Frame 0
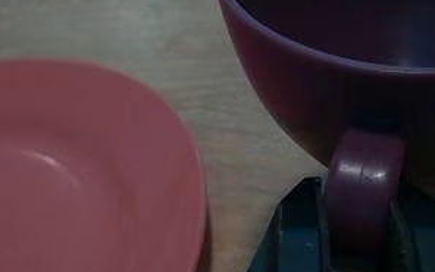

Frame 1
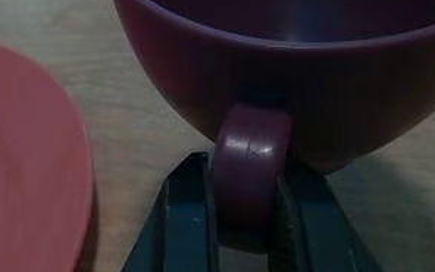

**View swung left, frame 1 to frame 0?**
yes

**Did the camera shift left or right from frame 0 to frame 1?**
right

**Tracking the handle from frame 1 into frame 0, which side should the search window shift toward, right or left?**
right

